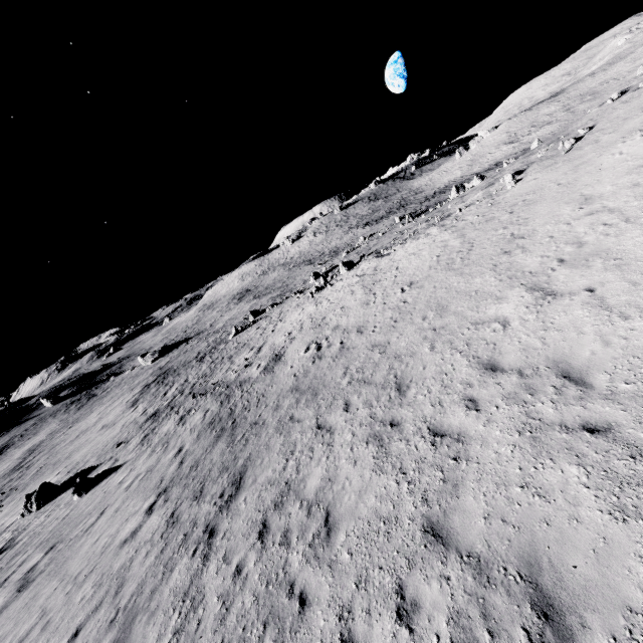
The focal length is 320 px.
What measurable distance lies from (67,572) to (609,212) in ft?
70.4

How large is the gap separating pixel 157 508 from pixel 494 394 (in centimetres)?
1201

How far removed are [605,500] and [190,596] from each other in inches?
332

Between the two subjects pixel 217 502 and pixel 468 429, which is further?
pixel 217 502

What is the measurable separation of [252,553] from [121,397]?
47.1 metres

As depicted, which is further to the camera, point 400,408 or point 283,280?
point 283,280

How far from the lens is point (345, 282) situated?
27094 mm

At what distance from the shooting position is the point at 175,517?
10.5m

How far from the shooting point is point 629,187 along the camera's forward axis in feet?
32.8

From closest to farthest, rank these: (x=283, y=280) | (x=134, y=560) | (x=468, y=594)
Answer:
1. (x=468, y=594)
2. (x=134, y=560)
3. (x=283, y=280)

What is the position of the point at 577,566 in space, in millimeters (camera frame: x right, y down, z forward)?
(3265, 3124, 4105)

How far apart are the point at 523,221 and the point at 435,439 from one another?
10635mm

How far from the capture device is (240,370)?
2262 cm

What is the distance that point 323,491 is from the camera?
7836 mm

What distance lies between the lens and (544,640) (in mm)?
3758

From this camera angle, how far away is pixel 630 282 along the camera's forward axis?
285 inches

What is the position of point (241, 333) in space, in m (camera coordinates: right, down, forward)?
(-10.16, 1.47, 40.91)

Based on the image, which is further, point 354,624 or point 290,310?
point 290,310

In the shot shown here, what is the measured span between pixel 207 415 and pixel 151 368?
160 ft

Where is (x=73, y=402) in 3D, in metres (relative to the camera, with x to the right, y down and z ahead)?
(-54.16, 17.69, 70.31)

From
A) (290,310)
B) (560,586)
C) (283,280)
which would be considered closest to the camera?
(560,586)

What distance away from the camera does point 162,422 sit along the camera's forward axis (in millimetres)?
22547

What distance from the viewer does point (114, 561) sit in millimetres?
10273
